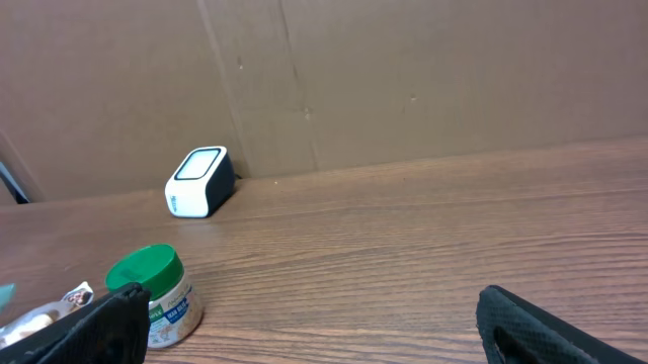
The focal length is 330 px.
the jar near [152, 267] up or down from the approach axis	down
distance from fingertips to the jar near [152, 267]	28 cm
